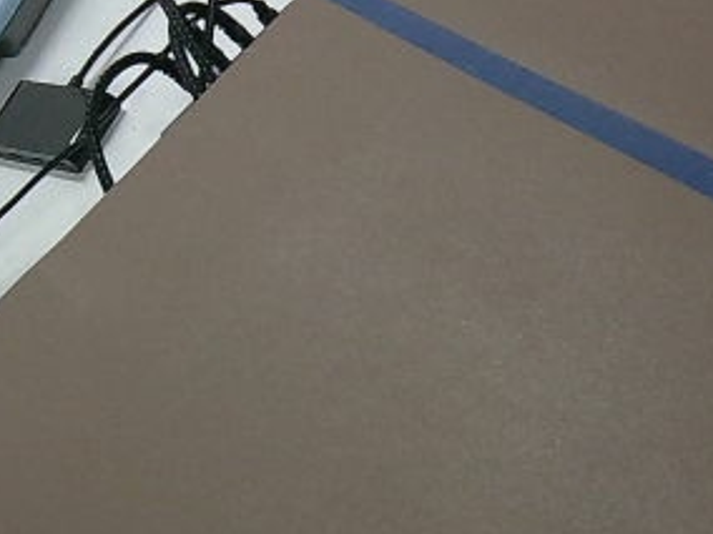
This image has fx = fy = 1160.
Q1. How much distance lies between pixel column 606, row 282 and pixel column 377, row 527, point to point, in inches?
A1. Somewhere around 3.3 inches.

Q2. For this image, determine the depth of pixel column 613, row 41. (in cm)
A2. I'd say 33.8 centimeters.

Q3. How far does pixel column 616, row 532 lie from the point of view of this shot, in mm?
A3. The camera is 261 millimeters from pixel column 616, row 532.

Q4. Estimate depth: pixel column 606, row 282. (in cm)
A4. The depth is 29.6 centimeters.

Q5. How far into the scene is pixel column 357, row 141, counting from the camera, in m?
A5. It's about 0.358 meters away.

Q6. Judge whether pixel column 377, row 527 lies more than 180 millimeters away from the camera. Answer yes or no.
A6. yes

